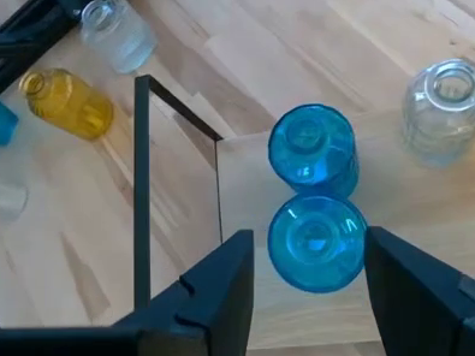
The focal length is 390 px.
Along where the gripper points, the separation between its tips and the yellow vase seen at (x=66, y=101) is 33 centimeters.
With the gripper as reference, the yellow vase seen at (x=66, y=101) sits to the left.
